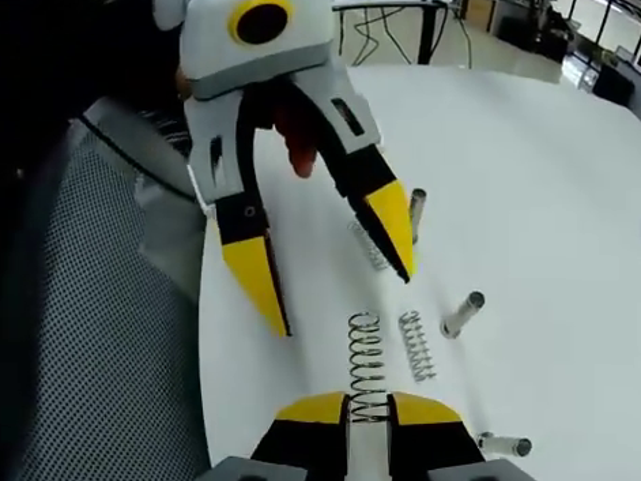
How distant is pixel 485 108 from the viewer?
1.250 ft

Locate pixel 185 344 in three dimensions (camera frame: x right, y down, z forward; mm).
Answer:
(-128, 91, 235)

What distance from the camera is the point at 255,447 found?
16.3 cm

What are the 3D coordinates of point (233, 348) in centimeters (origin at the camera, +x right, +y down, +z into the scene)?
(-7.1, 8.2, 20.9)

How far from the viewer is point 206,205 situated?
133 mm

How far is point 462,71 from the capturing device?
1.550ft

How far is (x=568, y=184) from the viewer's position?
0.896 feet

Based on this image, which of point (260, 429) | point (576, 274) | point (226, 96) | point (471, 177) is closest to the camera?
point (226, 96)

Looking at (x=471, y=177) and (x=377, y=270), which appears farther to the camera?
(x=471, y=177)

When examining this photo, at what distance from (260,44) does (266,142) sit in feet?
0.86

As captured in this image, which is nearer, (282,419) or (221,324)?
(282,419)

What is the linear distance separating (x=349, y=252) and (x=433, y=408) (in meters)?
0.17

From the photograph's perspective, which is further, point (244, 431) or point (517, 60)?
point (517, 60)

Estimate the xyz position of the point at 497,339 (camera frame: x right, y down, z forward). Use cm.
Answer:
(13.7, 7.6, 18.4)

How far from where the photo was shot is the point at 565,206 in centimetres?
25.3

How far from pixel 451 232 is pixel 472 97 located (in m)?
0.32

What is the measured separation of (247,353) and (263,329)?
24mm

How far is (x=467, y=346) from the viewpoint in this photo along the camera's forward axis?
0.608ft

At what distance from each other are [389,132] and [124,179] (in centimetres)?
31.0

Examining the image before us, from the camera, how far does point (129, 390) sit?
0.17m

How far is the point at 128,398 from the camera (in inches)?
6.61

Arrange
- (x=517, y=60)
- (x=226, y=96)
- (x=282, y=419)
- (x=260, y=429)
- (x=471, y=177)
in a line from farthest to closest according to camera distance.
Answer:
(x=517, y=60), (x=471, y=177), (x=260, y=429), (x=226, y=96), (x=282, y=419)

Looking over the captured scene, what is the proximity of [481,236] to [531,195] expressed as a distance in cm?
10.7
